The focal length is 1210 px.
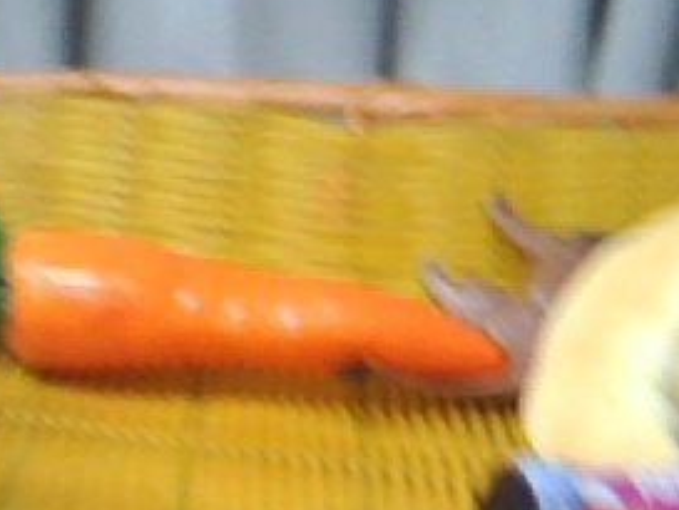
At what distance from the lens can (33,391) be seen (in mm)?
336

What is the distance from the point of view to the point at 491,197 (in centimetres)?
41.4

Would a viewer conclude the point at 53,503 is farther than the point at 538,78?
No

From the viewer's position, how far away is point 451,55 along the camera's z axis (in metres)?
0.626

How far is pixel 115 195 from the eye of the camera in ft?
1.359

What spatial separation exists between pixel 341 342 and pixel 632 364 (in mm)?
79

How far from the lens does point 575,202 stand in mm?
417

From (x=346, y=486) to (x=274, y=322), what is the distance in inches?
2.07

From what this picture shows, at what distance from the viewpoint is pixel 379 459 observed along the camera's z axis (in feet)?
1.063

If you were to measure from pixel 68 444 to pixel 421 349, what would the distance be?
3.92 inches

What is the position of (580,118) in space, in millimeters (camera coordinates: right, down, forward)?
(80, -45, 418)

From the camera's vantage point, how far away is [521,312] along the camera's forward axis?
1.157 feet

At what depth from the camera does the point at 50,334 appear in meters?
0.333

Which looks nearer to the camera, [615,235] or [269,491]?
[269,491]

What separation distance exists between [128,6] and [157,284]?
1.080ft

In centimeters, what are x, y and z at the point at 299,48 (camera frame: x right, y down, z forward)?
(-2.1, -10.5, 62.7)

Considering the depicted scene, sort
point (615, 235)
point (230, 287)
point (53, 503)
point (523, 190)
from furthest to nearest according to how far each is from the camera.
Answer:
point (523, 190) → point (615, 235) → point (230, 287) → point (53, 503)

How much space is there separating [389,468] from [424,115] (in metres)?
0.142

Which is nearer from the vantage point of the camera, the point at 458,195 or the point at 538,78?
the point at 458,195

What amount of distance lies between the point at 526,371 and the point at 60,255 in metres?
0.135

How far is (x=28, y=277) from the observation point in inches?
13.19

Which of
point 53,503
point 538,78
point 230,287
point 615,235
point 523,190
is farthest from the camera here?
point 538,78

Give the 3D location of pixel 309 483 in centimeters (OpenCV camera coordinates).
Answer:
(-0.8, 5.9, 30.9)
